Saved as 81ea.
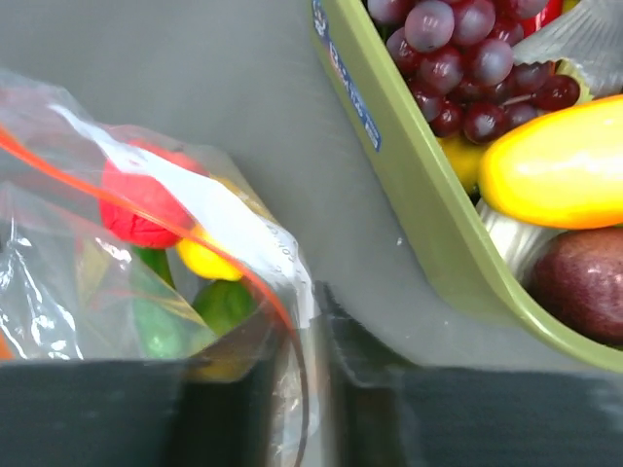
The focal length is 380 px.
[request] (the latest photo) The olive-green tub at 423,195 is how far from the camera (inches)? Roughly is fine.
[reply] 8 inches
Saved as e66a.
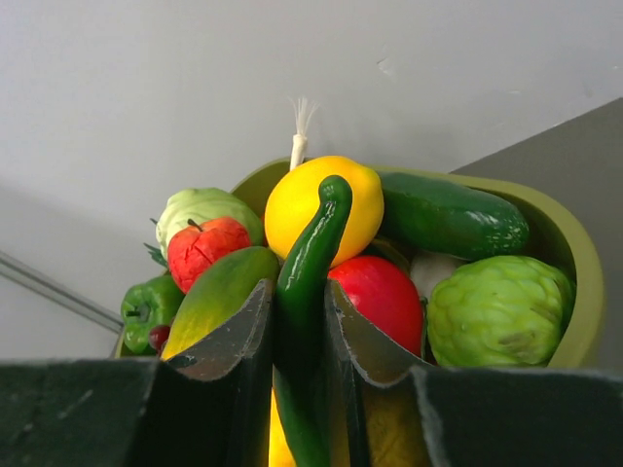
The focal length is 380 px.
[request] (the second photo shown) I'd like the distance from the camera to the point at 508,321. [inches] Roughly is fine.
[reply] 6 inches
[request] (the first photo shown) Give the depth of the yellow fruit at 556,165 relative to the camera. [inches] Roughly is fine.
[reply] 6 inches
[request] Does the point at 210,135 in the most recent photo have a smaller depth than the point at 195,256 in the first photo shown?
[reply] no
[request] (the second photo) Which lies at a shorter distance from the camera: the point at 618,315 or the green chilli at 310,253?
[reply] the green chilli at 310,253
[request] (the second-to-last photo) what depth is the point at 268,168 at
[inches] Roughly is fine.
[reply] 14 inches
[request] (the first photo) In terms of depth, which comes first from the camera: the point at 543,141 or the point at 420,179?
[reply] the point at 543,141
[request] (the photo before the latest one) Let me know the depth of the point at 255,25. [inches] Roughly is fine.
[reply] 15 inches
